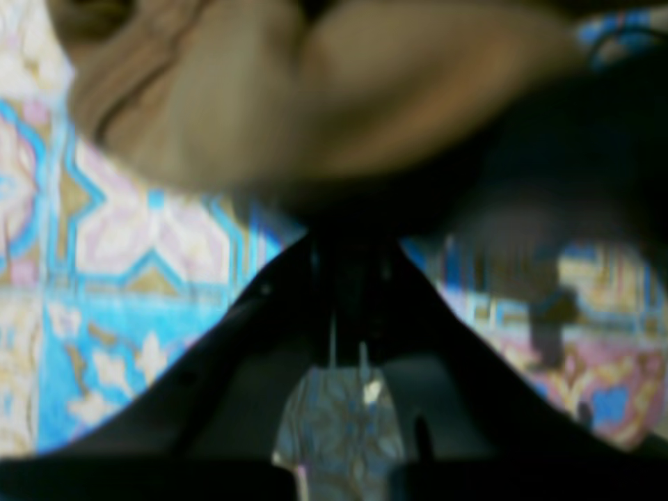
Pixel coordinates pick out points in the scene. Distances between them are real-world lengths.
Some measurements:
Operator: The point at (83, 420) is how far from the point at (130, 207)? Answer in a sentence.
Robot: The distance separating the point at (130, 207) and the point at (83, 420) is roughly 9.5 cm.
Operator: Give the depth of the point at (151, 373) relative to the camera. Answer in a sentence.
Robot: The distance between the lens and the point at (151, 373) is 16.8 cm.
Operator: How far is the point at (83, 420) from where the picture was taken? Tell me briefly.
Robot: The point at (83, 420) is at a depth of 16.6 cm.
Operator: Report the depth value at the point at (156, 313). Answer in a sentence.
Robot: The estimated depth of the point at (156, 313) from the camera is 17.1 cm.
